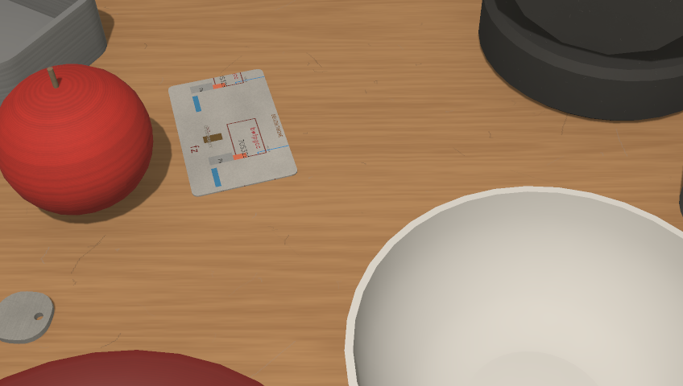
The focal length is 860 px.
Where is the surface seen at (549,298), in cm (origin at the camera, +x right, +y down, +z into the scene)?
(8.9, 4.5, 36.5)

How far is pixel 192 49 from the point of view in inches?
19.81

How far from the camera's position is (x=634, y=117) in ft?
1.470

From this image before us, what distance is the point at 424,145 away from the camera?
17.57 inches

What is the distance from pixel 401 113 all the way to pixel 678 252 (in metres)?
0.175

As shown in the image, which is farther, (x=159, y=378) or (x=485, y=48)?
(x=485, y=48)

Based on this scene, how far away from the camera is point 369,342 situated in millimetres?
325

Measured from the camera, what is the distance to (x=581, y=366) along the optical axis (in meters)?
0.353

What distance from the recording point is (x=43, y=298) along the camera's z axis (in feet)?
1.257

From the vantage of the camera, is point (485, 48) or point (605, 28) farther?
point (485, 48)

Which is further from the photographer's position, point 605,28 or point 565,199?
point 605,28

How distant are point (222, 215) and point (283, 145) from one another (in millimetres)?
54

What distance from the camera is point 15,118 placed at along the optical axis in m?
0.377

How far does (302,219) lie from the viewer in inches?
16.33

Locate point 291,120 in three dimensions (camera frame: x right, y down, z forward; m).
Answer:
(-0.027, -0.039, 0.461)

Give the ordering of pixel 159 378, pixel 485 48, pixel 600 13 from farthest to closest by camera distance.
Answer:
pixel 485 48, pixel 600 13, pixel 159 378

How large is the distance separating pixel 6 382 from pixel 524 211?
21.8cm

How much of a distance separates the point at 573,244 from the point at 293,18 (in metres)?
0.242

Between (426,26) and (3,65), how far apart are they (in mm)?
238

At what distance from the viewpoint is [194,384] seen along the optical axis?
33.6cm

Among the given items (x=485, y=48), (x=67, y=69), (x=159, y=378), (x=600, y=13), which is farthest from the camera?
(x=485, y=48)

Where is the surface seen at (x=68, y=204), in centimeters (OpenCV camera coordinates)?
(-12.4, 0.5, 38.8)

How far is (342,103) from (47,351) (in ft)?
0.656
